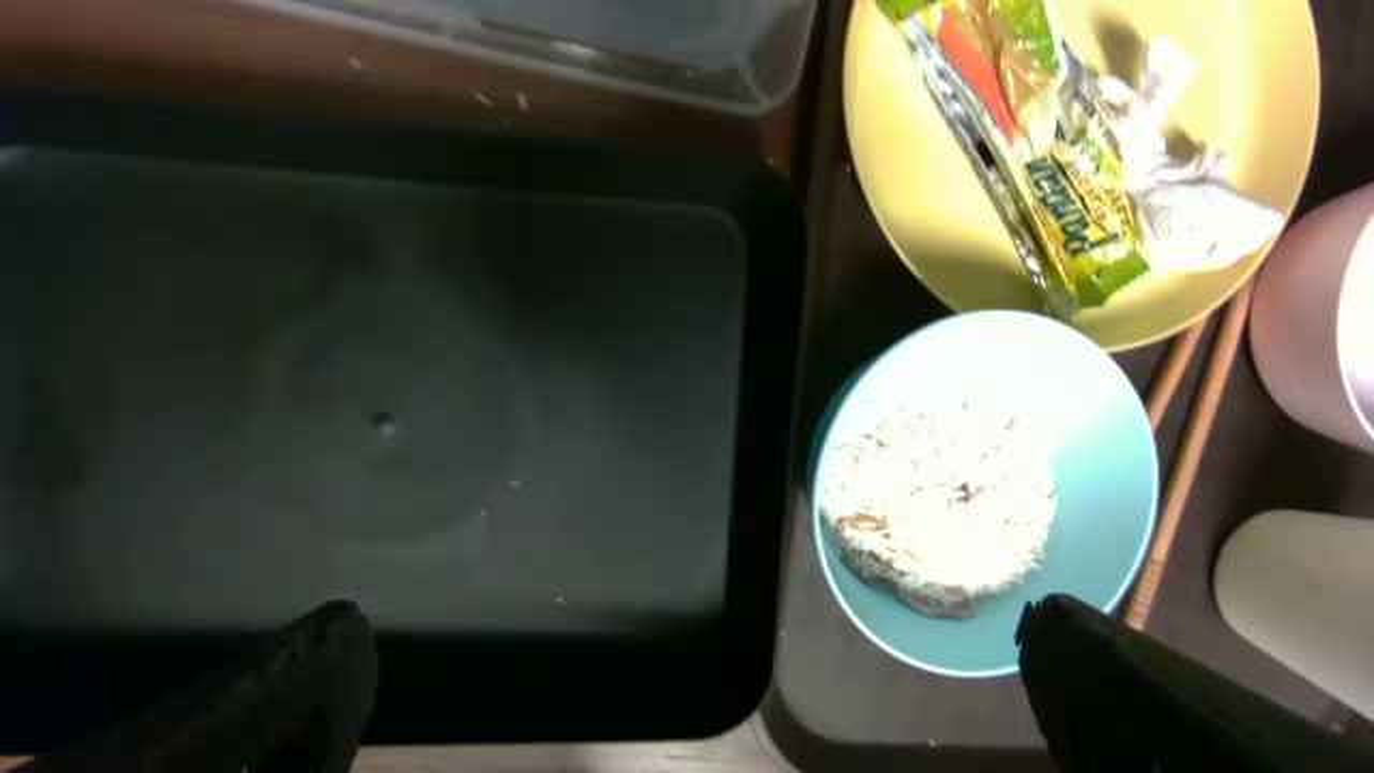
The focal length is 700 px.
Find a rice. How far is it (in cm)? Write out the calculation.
Pixel: (937, 479)
Opposite edges: (938, 411), (938, 615)
Size in the image = 615 - 411 = 204 px
True size ≈ 7.7 cm
Depth = focal length · true size / size in the image = 700 · 7.7 / 204 = 26.4 cm
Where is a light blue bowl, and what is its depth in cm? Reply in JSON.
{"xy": [1014, 361], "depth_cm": 25.3}
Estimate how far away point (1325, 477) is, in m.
0.296
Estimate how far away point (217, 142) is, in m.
0.217
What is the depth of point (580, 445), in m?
0.250
